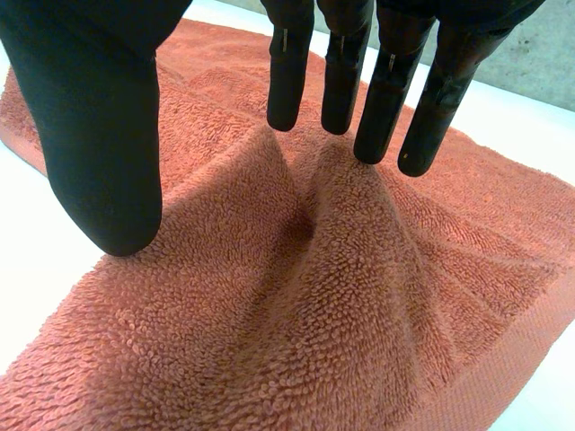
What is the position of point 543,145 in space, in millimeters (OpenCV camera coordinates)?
(345, -89, 467)

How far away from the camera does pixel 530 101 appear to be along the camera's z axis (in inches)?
23.18

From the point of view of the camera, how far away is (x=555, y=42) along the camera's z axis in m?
0.556

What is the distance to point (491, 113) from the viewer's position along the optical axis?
1.720ft

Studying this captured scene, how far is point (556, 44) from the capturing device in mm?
556

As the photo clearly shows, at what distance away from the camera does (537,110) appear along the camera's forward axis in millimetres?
560

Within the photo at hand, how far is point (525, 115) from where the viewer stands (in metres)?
0.536

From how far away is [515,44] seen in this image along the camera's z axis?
0.585 meters

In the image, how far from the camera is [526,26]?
56.7 cm

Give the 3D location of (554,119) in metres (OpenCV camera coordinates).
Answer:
(0.416, -0.143, 0.539)

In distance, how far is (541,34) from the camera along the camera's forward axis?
562mm
